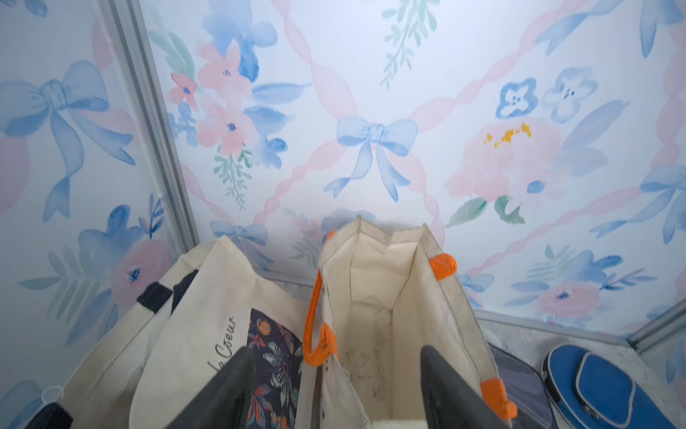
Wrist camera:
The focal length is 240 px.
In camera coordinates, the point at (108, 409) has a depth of 10.8 in.
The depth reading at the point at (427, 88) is 15.4 in.
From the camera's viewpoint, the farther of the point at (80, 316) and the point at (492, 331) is the point at (492, 331).
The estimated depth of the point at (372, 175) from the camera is 18.8 in.
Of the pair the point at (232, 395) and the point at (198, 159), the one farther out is the point at (198, 159).
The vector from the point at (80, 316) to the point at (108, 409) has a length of 7.3 in.
